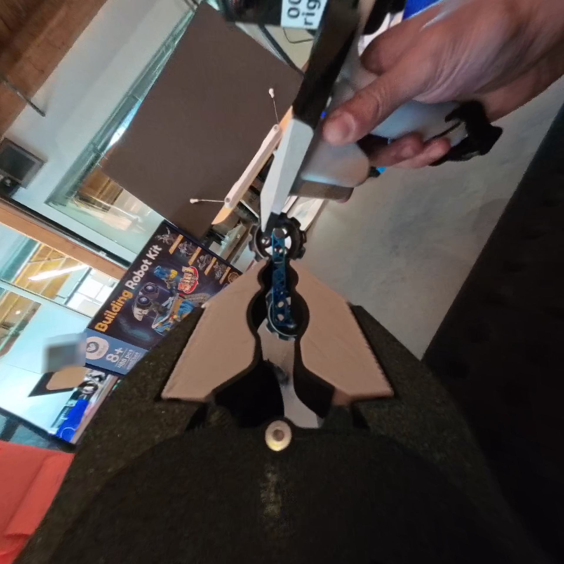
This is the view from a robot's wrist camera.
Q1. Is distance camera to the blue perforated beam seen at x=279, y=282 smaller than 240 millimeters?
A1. Yep.

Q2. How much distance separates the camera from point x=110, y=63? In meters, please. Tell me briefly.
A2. Looking through the camera, point x=110, y=63 is about 3.024 meters away.

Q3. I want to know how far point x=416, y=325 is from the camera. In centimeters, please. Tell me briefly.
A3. The z-distance from the camera to point x=416, y=325 is 17.4 centimeters.

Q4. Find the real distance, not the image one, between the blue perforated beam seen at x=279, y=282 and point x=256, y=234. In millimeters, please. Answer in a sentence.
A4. The direct distance between the blue perforated beam seen at x=279, y=282 and point x=256, y=234 works out to 41 millimeters.

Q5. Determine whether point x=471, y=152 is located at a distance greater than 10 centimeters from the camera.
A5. Yep.

